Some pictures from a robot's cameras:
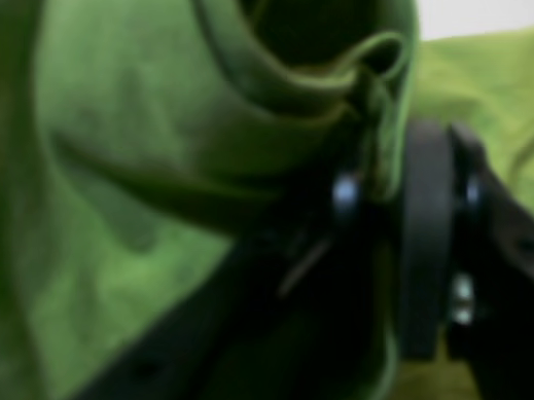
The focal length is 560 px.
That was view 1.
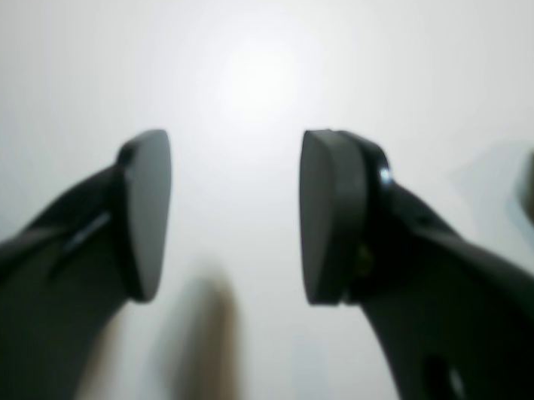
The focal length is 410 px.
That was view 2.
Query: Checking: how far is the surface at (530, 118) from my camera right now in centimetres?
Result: 21.6 centimeters
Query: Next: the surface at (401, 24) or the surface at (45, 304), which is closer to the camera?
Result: the surface at (45, 304)
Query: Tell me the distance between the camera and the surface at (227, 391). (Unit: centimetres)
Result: 15.9 centimeters
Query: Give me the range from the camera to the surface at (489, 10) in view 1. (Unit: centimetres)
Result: 22.4 centimeters
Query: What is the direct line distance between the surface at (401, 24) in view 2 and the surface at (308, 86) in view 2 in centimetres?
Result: 6.5 centimeters
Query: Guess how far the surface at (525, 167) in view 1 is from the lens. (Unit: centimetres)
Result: 20.8 centimeters
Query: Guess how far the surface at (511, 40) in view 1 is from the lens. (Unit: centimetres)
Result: 22.3 centimeters
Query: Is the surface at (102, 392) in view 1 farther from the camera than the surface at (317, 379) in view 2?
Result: no
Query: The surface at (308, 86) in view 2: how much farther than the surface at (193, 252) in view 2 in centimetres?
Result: 2.6 centimeters
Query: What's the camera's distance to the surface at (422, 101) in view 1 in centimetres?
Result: 20.7 centimeters
